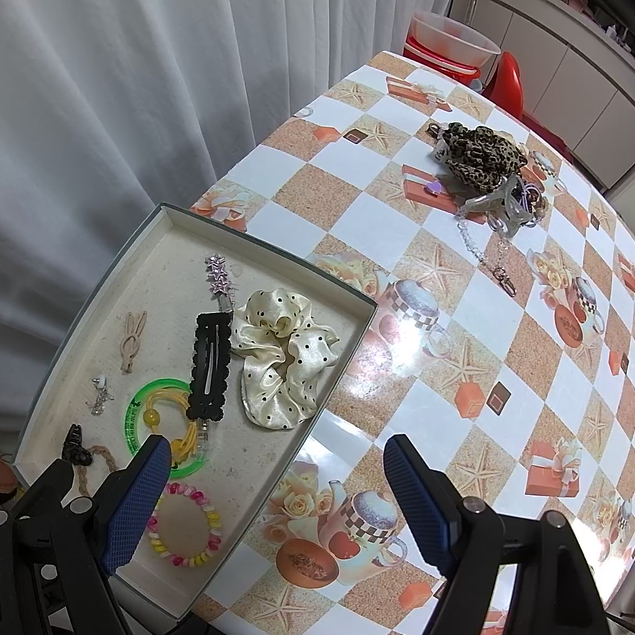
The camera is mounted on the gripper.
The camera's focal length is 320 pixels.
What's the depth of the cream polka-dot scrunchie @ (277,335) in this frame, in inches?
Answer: 8.5 inches
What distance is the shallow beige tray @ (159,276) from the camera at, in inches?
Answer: 10.7 inches
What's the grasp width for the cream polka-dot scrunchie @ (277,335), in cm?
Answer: 6.1 centimetres
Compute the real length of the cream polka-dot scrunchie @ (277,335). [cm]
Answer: 9.3 centimetres
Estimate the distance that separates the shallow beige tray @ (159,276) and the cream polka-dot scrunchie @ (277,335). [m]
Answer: 0.135 metres
